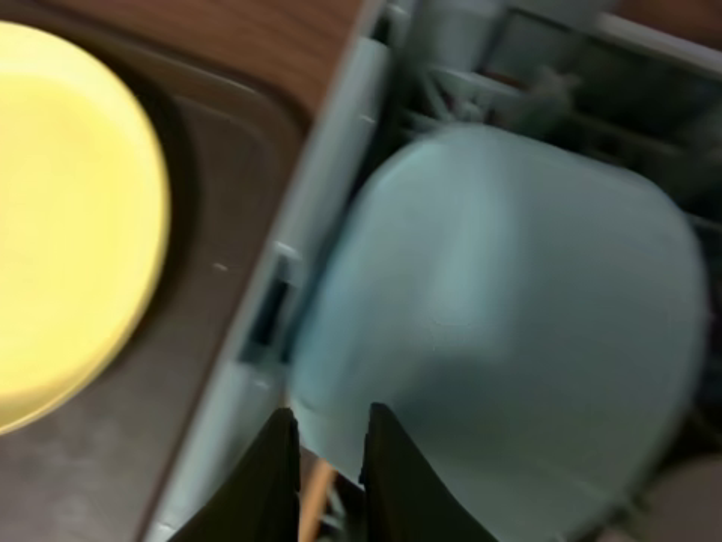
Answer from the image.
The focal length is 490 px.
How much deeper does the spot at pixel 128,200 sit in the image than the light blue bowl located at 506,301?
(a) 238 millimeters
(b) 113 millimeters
(b) 113 millimeters
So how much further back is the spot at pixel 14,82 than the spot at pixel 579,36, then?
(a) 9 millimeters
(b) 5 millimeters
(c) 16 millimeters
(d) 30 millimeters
(d) 30 millimeters
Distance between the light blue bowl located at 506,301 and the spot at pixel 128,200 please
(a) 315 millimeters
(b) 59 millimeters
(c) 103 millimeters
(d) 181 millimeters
(d) 181 millimeters
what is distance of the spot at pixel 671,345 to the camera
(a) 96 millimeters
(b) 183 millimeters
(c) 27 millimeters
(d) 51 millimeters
(a) 96 millimeters
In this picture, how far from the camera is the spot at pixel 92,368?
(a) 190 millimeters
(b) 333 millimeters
(a) 190 millimeters
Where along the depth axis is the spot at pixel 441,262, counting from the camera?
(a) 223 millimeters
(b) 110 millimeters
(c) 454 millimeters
(b) 110 millimeters
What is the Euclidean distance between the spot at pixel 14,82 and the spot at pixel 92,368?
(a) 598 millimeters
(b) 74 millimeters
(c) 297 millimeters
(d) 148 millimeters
(d) 148 millimeters
